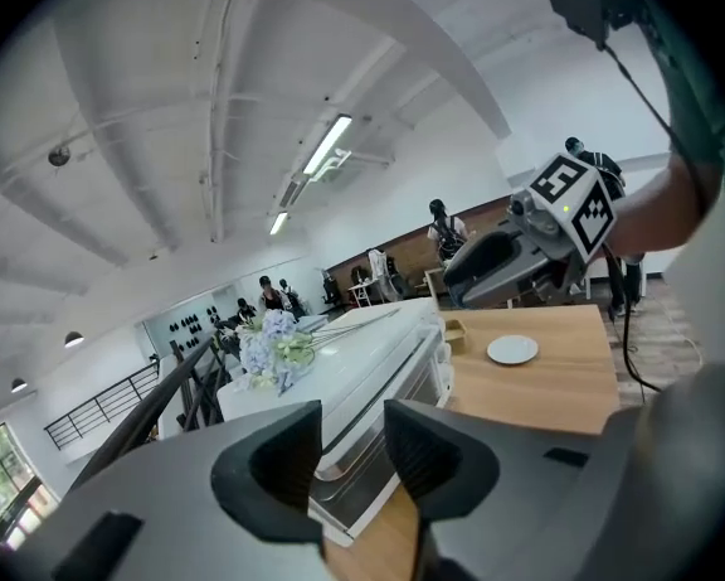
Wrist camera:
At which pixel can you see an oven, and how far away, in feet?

(371, 359), 0.8ft

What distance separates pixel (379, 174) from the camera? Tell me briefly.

12.5ft or so.

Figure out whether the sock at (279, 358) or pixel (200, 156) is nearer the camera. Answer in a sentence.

This photo doesn't show any sock.

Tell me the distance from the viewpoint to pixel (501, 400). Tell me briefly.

Somewhere near 1.2ft.

